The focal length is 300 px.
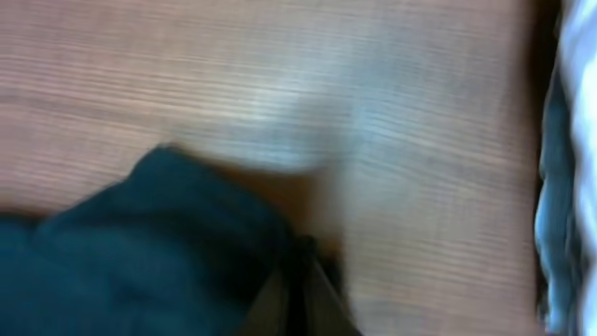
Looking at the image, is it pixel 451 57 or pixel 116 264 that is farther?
pixel 116 264

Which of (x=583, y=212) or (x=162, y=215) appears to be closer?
(x=583, y=212)

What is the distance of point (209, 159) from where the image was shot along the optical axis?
0.19 meters

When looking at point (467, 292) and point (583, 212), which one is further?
point (467, 292)

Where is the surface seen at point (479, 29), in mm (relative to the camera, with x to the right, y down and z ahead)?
(105, -78, 170)

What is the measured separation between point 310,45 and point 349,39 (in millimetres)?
23

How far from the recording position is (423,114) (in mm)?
177

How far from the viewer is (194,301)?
190 mm

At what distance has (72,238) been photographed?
19.2 cm

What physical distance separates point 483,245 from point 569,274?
0.128ft

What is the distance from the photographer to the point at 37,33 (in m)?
0.19

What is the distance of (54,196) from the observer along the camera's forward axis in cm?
20.0

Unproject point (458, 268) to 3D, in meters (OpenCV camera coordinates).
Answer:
(0.098, 0.061, 0.181)

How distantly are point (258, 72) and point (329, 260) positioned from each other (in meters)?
0.12

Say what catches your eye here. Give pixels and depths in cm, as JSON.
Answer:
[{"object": "black fabric", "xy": [141, 252], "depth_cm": 19.0}]

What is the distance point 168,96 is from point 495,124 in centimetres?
19.7

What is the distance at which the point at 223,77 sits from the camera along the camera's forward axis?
184mm

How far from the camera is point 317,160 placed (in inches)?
7.22
